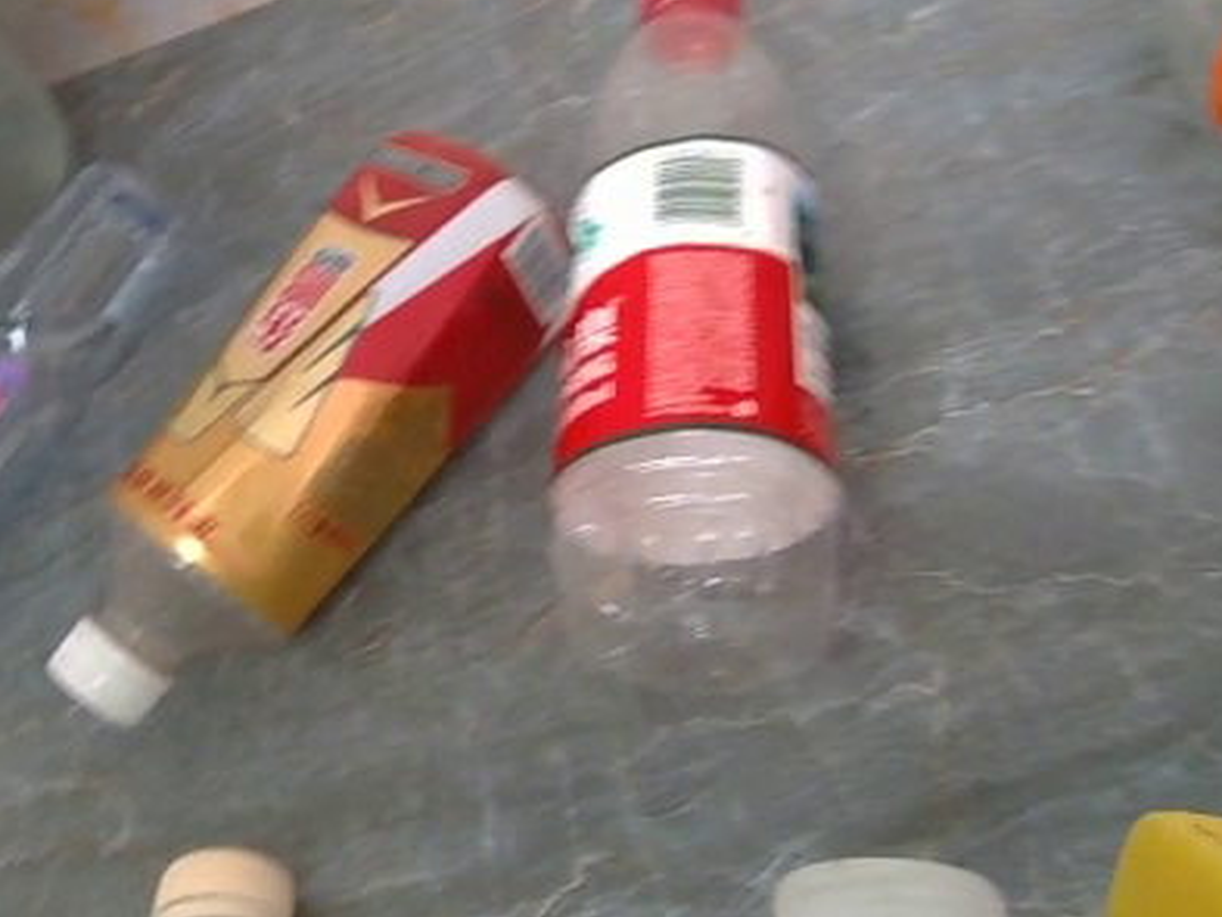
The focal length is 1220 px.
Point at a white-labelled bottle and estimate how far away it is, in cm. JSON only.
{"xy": [694, 477], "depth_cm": 25.5}
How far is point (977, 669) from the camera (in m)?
0.259
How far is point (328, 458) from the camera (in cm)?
31.8
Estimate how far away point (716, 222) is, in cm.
29.1
